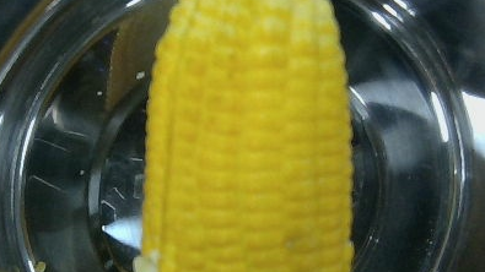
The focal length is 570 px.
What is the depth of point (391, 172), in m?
0.253
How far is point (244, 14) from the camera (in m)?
0.108
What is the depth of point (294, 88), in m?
0.110
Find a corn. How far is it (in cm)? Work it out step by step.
Position in the image: (243, 266)
Endpoints: (146, 169), (351, 169)
Apparent size = 351 - 146 = 205 px
True size ~ 4.3 cm
Distance = focal length * true size / apparent size = 570 * 4.3 / 205 = 12.0 cm
